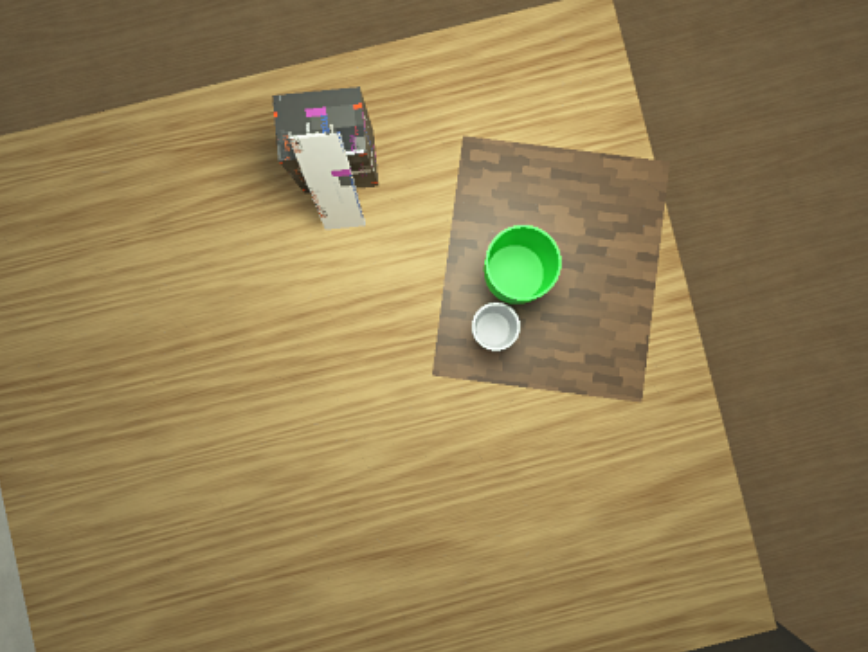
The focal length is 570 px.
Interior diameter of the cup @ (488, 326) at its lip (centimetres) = 6.1
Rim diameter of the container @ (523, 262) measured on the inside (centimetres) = 9.6
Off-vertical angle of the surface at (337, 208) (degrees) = 21
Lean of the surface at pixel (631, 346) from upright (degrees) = 90
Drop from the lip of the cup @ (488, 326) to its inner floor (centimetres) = 5.4
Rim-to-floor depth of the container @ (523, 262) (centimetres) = 9.2
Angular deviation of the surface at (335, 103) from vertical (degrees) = 90
